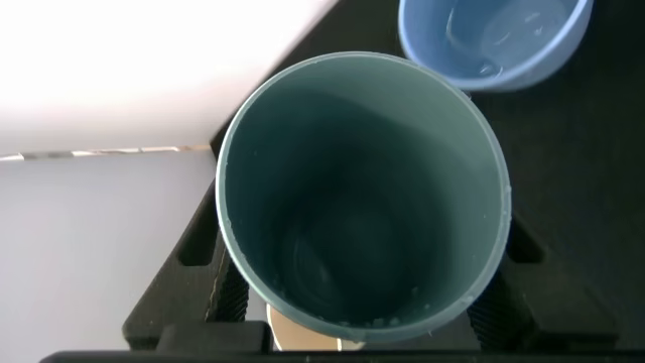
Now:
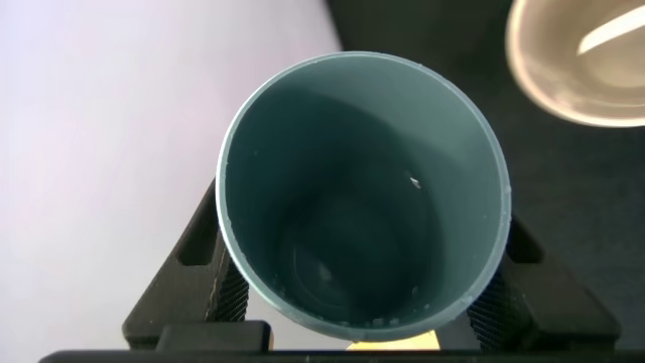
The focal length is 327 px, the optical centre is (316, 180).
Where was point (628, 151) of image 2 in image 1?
hidden
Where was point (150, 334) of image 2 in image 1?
on the gripper
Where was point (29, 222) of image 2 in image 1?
out of view
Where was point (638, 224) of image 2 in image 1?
out of view
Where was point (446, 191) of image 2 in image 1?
on the gripper
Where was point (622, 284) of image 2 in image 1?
out of view
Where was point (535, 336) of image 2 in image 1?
on the gripper
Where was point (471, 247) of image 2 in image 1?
on the gripper
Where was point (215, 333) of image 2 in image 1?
on the gripper
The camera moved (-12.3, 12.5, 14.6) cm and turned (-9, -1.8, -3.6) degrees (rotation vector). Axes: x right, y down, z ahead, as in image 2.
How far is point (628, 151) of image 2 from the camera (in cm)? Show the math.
In image 1: hidden, so can't triangulate
Depth by eye: about 19.5 cm
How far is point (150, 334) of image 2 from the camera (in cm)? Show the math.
In image 1: it moves with the camera, so can't triangulate
Depth by eye: about 6.6 cm
